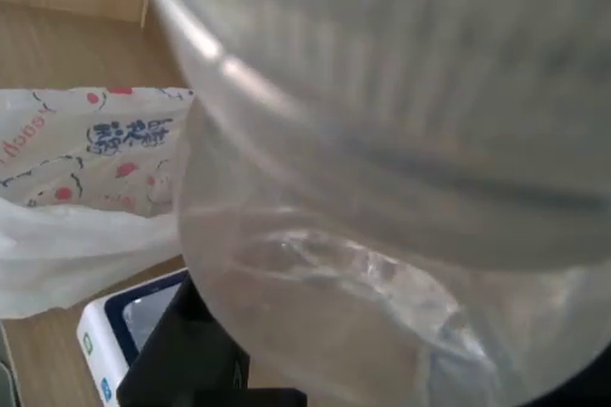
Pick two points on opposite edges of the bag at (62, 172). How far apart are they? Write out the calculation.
Actual span ~ 21.2 cm
Opposite edges: (62, 90), (62, 307)
Span in the image = 307 - 90 = 217 px
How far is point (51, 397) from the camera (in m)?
0.337
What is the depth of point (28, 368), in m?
0.344
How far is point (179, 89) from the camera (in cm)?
49.9
